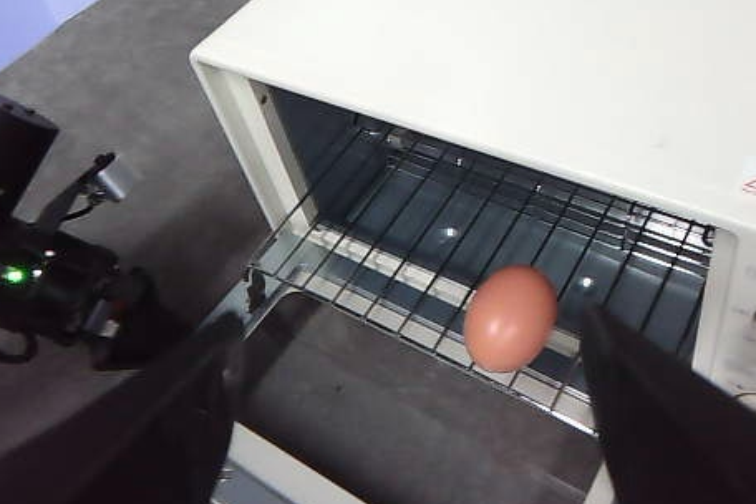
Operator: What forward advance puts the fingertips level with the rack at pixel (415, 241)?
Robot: ~0.364 meters.
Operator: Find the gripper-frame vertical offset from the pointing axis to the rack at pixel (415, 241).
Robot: 0.176 meters down.
